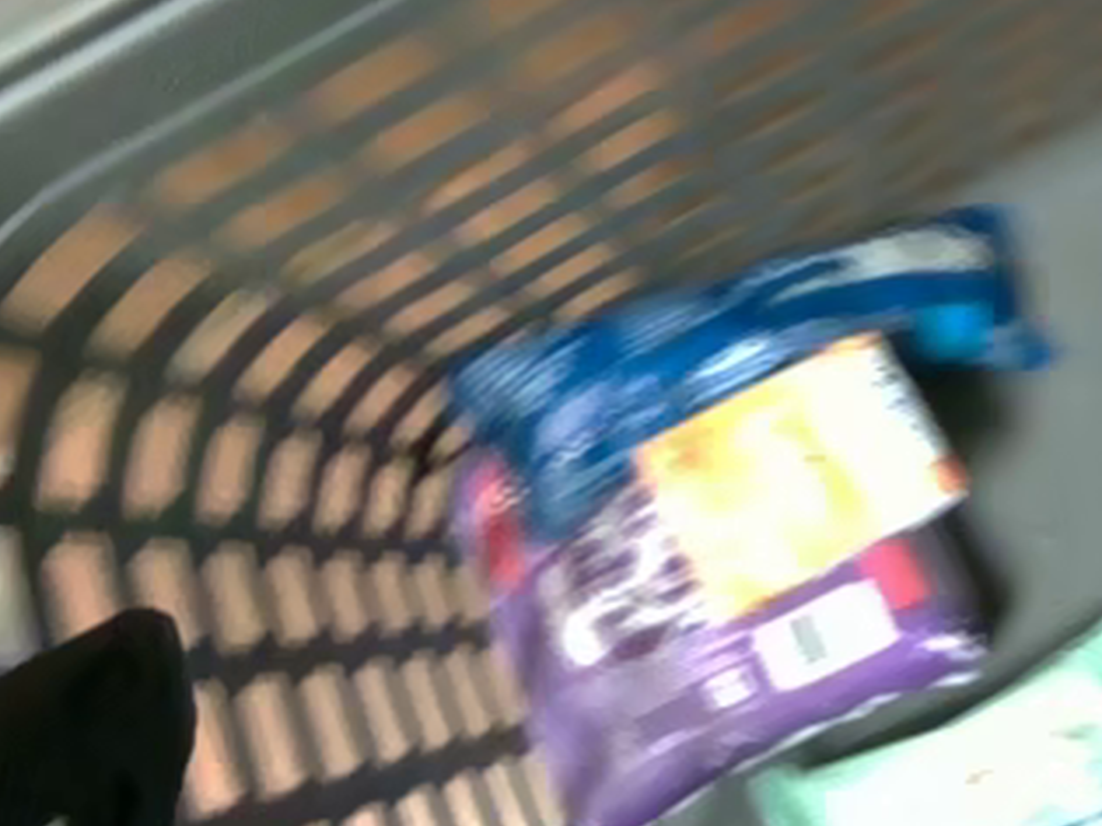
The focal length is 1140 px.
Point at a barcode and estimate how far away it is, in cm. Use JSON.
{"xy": [834, 628], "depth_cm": 32.0}
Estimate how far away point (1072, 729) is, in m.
0.328
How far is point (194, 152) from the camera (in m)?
0.207
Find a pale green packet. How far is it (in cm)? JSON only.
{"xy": [1058, 799], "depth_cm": 32.4}
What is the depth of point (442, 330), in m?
0.320
